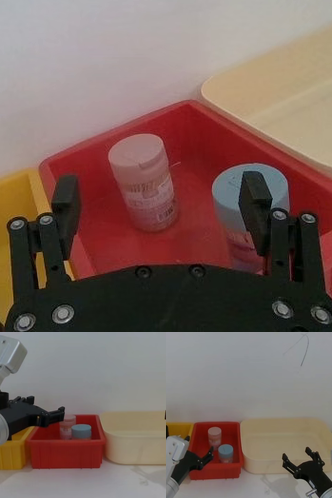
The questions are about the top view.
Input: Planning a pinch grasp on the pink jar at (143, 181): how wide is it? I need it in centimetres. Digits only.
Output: 4.6
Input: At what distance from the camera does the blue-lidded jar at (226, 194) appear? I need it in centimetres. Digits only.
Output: 25.6
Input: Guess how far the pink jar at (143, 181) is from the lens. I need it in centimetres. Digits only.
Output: 32.3
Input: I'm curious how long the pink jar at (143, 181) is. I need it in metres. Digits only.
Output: 0.092
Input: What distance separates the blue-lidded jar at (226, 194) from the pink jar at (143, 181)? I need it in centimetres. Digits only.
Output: 8.8
